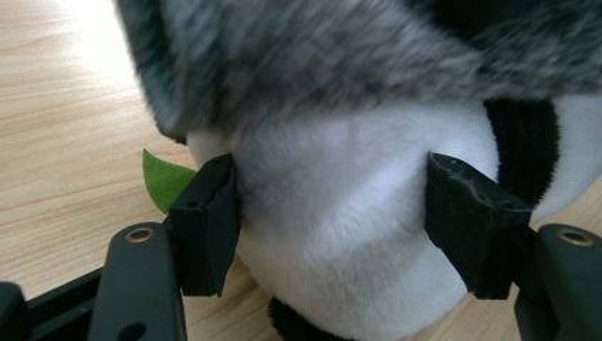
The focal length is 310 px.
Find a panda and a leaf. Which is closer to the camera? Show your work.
Panda: pixel (341, 249), depth: about 8.9 cm
Leaf: pixel (163, 178), depth: about 15.7 cm
Depths: 8.9 < 15.7
Answer: panda
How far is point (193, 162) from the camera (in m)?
0.184
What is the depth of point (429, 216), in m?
0.091
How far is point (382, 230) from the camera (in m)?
0.090
